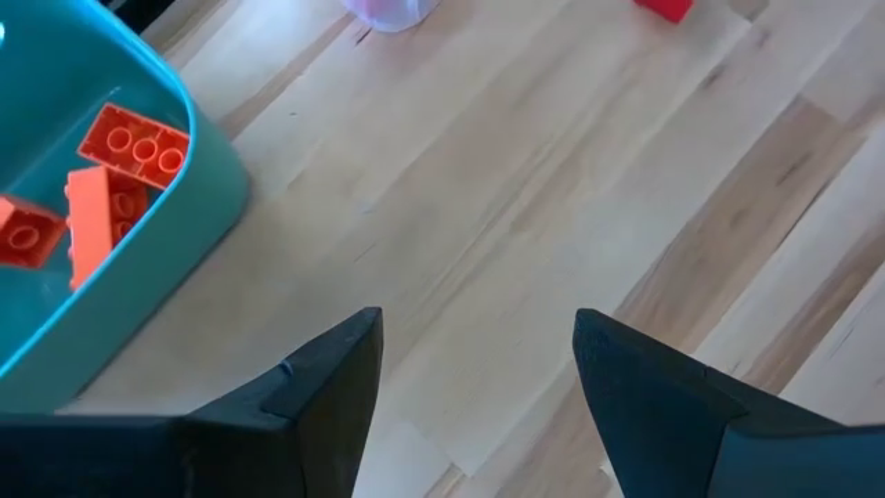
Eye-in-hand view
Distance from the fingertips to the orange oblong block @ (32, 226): eleven inches.
